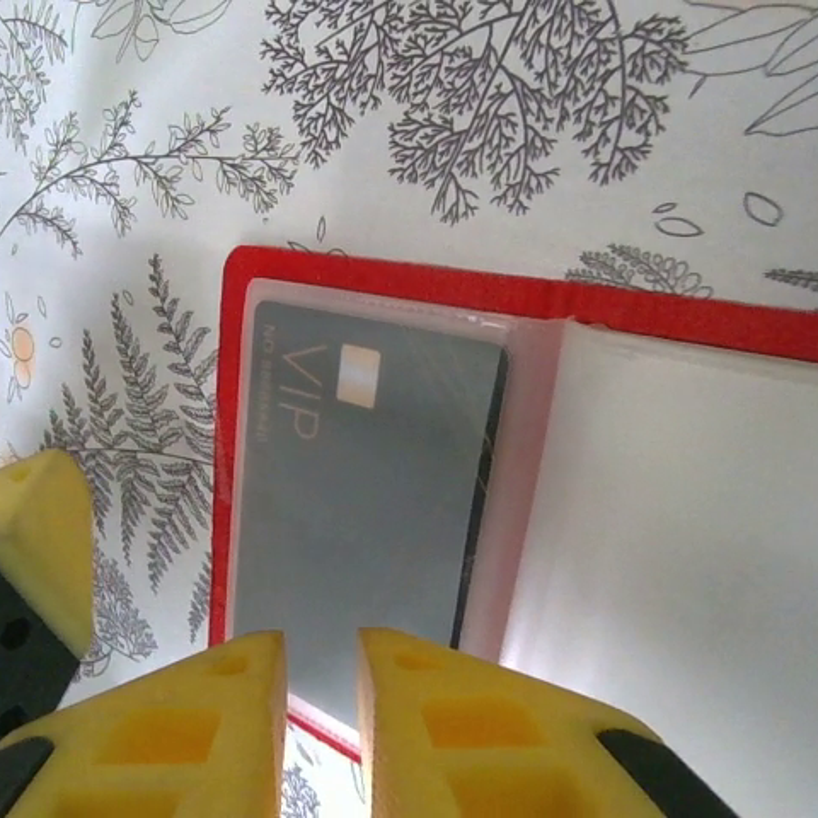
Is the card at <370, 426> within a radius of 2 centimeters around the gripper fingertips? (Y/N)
N
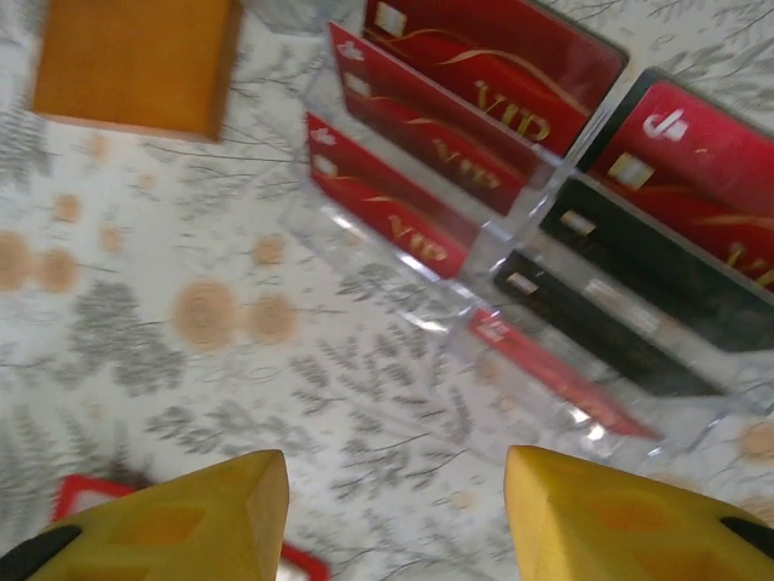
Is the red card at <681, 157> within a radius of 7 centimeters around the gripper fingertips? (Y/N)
N
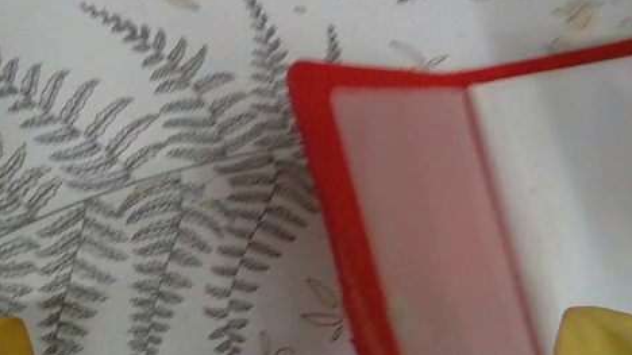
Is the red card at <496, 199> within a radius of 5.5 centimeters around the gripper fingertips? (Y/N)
N
